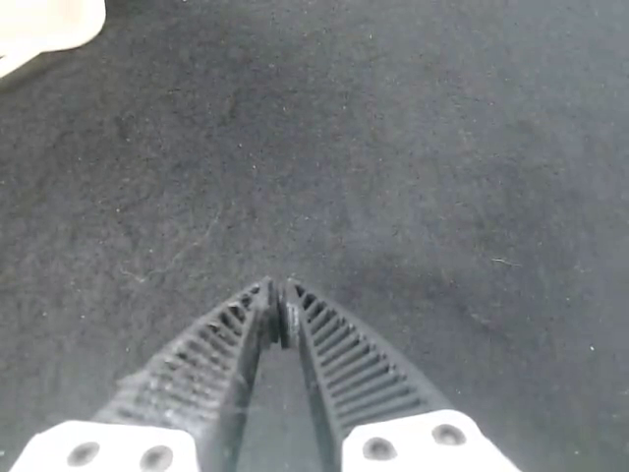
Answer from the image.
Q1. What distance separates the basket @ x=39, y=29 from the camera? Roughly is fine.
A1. 0.19 metres

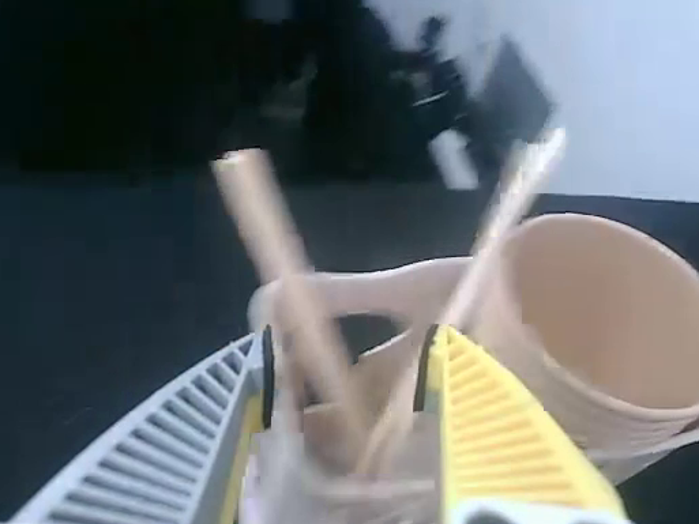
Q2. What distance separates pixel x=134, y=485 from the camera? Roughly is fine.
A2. 0.08 metres

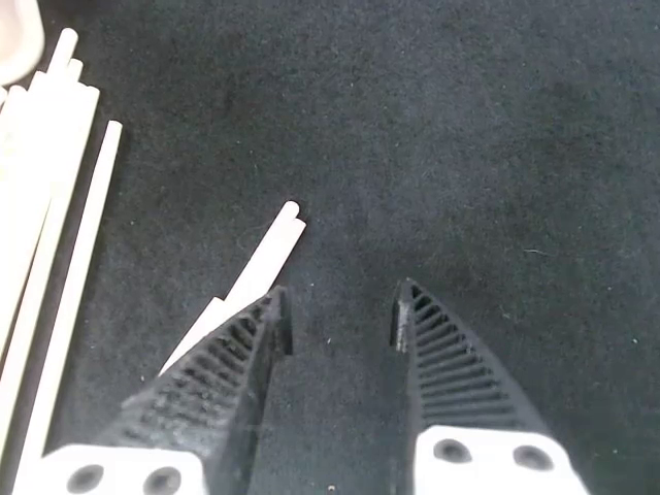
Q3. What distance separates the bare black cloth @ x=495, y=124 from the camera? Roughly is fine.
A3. 0.17 metres

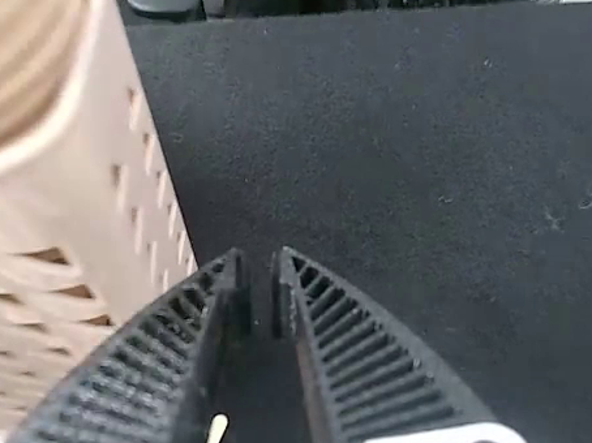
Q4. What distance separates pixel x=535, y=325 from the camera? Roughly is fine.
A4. 0.25 metres

